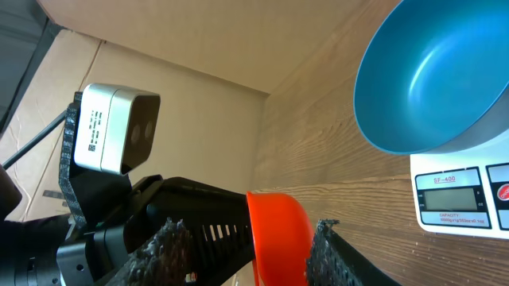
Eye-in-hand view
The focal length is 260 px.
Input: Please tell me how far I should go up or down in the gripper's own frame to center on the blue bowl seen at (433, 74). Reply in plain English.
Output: In end-effector coordinates, the vertical delta from the gripper's pointing axis to the blue bowl seen at (433, 74) is 21 millimetres up.
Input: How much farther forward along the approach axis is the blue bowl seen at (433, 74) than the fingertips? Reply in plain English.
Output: The forward distance from the fingertips along the tool axis to the blue bowl seen at (433, 74) is 222 millimetres.
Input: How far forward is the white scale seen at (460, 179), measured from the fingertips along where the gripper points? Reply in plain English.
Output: The forward offset of the white scale seen at (460, 179) from the gripper's fingertips along the gripper's pointing direction is 147 millimetres.
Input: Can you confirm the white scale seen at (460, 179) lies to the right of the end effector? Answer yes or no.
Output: yes
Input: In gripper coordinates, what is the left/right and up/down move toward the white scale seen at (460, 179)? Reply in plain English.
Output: The sideways and vertical offset from the gripper's axis to the white scale seen at (460, 179) is 206 millimetres right and 69 millimetres down.
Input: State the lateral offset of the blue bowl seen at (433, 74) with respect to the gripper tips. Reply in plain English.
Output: The TCP must translate sideways to align with the blue bowl seen at (433, 74), by 202 millimetres right.
